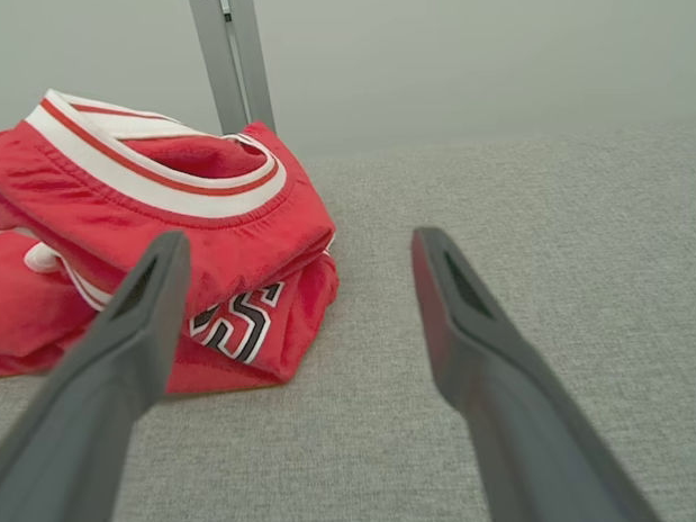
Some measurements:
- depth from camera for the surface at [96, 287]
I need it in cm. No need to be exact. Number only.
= 21
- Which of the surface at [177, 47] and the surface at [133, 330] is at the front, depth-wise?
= surface at [133, 330]
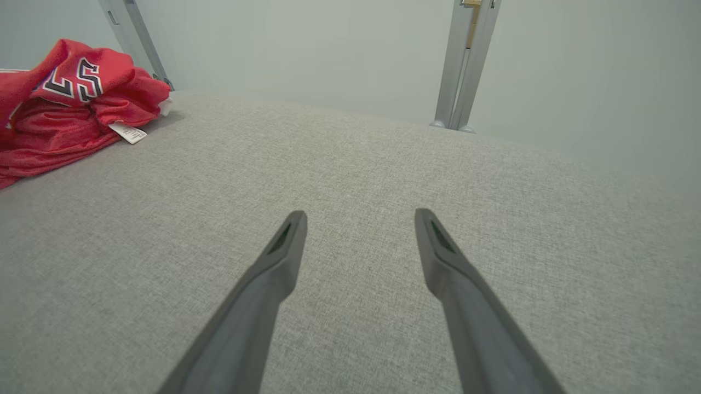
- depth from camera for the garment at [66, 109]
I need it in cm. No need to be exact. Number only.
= 29
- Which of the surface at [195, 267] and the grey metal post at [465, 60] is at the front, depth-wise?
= surface at [195, 267]
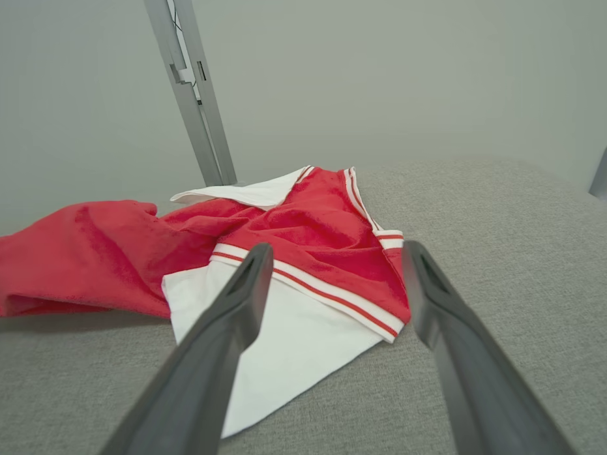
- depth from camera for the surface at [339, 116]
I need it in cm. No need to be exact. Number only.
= 68
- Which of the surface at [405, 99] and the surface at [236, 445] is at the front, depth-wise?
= surface at [236, 445]
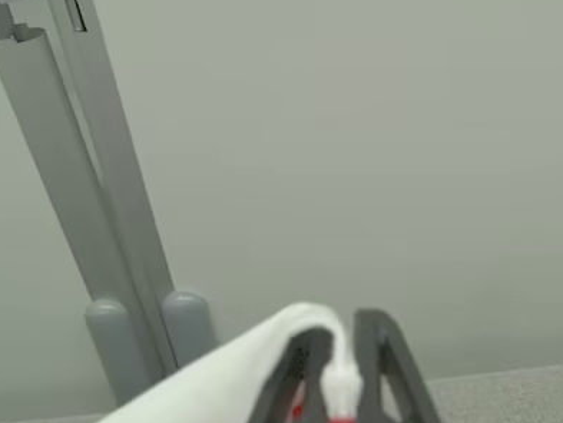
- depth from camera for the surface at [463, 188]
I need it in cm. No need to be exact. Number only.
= 54
